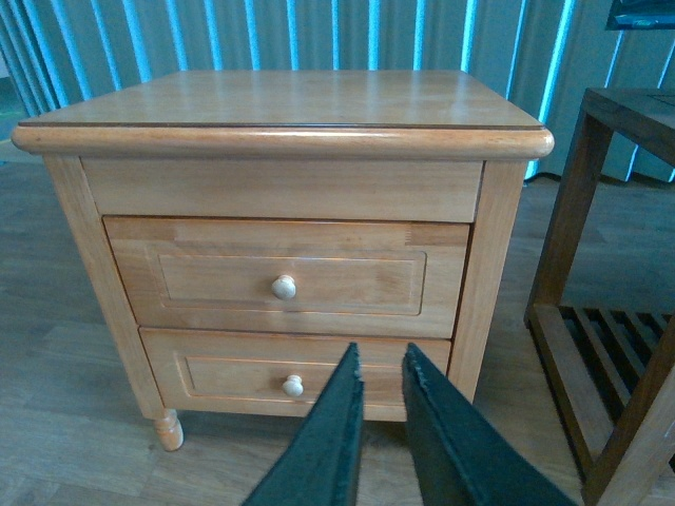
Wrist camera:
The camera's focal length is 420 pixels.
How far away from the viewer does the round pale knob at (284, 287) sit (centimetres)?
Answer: Looks like 43.0 centimetres.
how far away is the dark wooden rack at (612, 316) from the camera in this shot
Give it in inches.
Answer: 32.3 inches.
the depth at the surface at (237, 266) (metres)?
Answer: Looks like 0.439 metres.
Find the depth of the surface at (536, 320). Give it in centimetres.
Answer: Its depth is about 81.8 centimetres.
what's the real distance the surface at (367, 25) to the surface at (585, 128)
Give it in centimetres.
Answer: 96.9 centimetres
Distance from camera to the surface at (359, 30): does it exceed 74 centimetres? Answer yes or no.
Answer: yes
